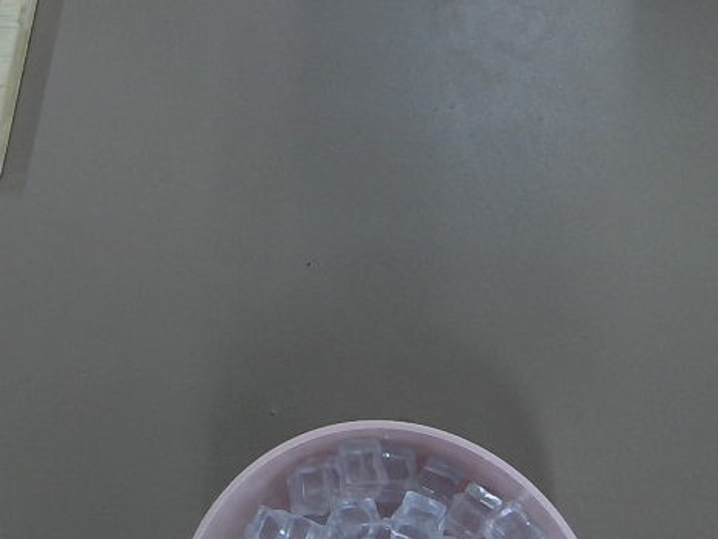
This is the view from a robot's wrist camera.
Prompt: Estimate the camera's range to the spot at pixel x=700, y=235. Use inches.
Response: 17.3 in

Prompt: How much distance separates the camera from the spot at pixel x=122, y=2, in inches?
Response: 19.8 in

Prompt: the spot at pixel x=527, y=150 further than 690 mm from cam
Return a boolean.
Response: False

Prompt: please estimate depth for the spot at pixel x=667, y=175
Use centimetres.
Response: 44.6 cm

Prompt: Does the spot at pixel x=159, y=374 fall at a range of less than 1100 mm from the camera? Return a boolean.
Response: True

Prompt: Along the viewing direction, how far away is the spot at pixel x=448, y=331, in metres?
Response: 0.443 m

